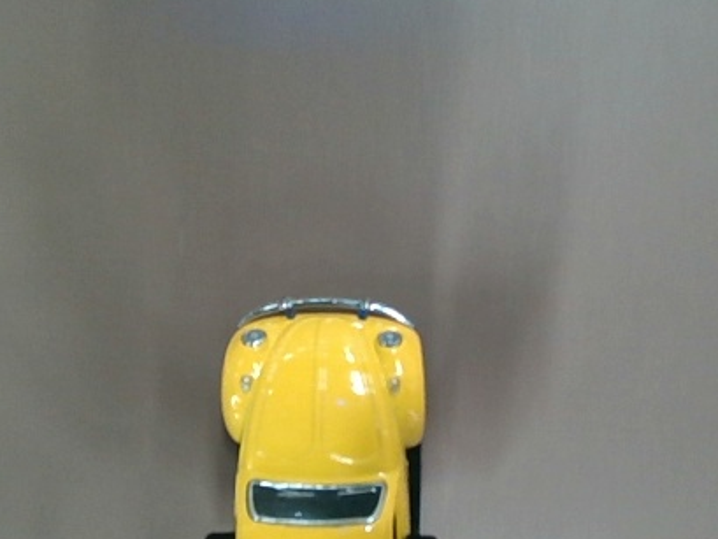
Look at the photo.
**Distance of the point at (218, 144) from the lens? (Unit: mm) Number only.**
168

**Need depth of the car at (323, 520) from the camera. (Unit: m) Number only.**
0.137

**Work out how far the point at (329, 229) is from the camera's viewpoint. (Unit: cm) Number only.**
16.8

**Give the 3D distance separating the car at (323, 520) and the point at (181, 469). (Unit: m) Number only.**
0.052

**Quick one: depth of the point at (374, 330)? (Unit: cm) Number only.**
15.1

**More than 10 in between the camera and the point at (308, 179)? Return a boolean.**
False

